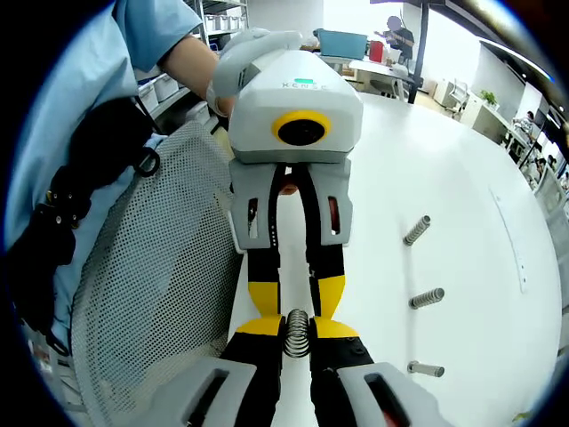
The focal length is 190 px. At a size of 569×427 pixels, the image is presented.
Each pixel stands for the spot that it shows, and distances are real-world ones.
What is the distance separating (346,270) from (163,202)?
237 mm

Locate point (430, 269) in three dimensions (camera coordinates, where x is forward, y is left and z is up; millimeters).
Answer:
(212, -198, -63)

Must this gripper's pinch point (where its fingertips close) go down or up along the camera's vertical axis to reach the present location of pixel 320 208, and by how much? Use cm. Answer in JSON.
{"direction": "up", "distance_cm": 7.4}

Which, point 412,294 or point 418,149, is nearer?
point 412,294

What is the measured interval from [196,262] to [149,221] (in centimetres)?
8.0

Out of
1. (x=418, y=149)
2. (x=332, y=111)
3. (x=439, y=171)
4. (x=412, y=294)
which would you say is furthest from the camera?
(x=418, y=149)

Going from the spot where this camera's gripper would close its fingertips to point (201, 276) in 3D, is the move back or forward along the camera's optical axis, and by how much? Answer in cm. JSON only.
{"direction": "forward", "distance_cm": 9.2}

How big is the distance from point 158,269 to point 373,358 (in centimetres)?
26.6

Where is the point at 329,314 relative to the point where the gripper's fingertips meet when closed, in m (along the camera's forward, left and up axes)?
(0.000, -0.023, -0.003)

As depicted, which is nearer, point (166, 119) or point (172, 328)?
point (172, 328)

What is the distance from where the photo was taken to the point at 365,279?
0.707 ft

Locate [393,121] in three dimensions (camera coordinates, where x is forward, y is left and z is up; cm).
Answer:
(43.3, -29.6, 30.6)

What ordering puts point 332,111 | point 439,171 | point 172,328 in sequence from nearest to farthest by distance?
point 332,111
point 172,328
point 439,171

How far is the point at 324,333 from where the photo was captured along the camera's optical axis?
0.283ft

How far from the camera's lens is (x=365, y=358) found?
61mm

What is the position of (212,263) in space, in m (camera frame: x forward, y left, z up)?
(0.234, 0.108, -0.051)

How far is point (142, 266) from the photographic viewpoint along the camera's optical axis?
15.6cm

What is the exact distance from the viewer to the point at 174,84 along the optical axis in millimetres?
1070

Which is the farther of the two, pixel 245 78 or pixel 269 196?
pixel 269 196

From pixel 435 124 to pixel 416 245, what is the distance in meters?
0.56

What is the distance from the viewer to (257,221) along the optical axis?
12.5 cm

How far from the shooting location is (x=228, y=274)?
252 mm

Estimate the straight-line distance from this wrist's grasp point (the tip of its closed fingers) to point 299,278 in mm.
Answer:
96

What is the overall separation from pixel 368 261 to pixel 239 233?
0.571ft

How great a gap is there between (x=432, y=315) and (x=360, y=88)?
358.6 cm

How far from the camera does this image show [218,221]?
0.817 ft

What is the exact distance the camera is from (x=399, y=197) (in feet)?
0.92
